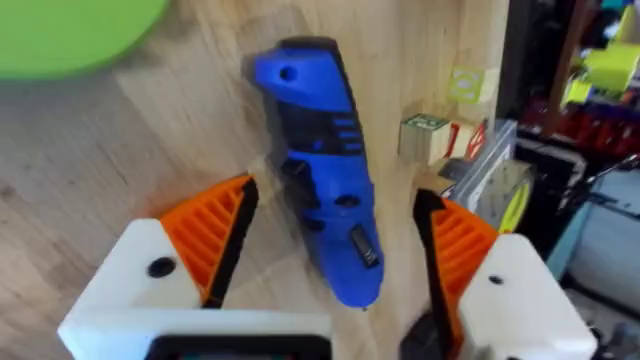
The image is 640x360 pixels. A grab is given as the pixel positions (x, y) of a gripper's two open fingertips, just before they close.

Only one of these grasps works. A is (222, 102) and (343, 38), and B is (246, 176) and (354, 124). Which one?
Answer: B

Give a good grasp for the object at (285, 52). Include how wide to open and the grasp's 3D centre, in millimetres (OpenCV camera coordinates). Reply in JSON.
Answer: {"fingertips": [[280, 248], [371, 176]], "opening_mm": 80, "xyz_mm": [3, 21, 225]}

